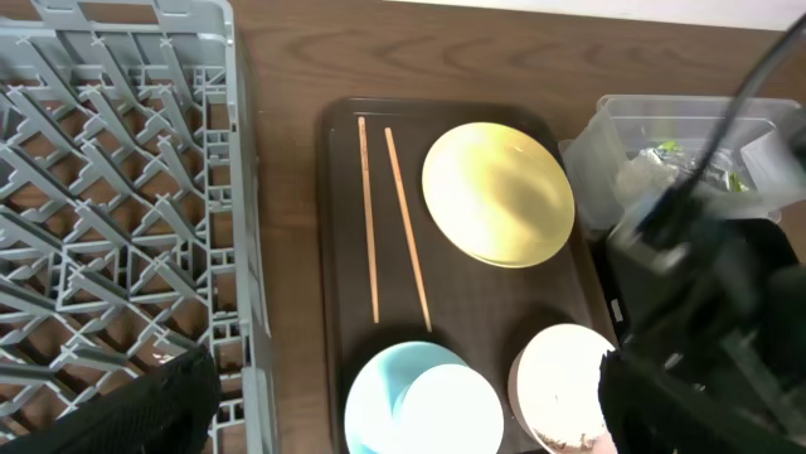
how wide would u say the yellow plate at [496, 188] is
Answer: around 18.6 cm
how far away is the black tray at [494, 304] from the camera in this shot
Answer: around 43.0 cm
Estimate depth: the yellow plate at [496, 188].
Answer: around 48.6 cm
